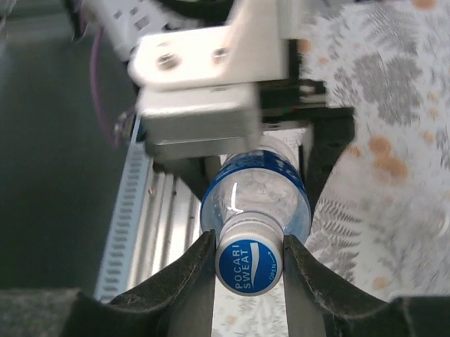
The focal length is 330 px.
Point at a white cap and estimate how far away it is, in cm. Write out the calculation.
Pixel: (249, 249)
Endpoints: (248, 295), (250, 212)
Span in the image = sqrt((250 - 248)^2 + (295 - 212)^2) = 83 px
Physical span ≈ 3.6 cm
Depth = focal length * physical span / span in the image = 330 * 3.6 / 83 = 14.3 cm
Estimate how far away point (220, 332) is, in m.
0.373
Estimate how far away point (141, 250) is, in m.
0.433
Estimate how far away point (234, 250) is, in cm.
13.5
